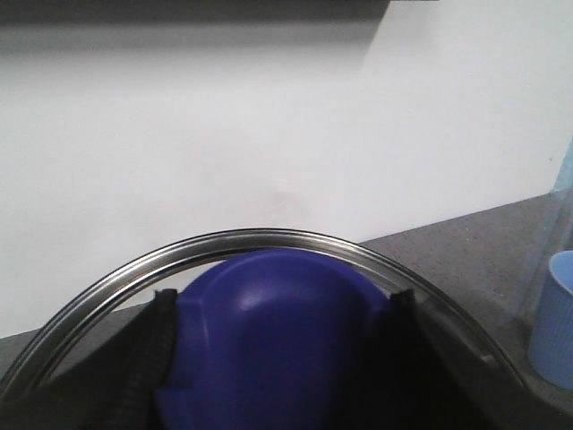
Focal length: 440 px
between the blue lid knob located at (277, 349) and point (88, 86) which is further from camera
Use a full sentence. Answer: Comparing how far the blue lid knob located at (277, 349) and point (88, 86) are from the camera, the farther is point (88, 86).
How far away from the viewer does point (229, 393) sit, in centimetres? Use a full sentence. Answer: The distance between the lens and point (229, 393) is 10.3cm.
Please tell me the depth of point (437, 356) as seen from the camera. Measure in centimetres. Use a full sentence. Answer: Along the camera's viewing axis, point (437, 356) is 8.9cm out.
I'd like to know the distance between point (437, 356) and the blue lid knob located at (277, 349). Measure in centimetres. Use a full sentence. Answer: The actual distance between point (437, 356) and the blue lid knob located at (277, 349) is close to 4.0cm.
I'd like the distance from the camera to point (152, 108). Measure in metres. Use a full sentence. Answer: Point (152, 108) is at a depth of 0.372m.
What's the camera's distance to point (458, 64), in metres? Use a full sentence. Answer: Along the camera's viewing axis, point (458, 64) is 0.495m out.
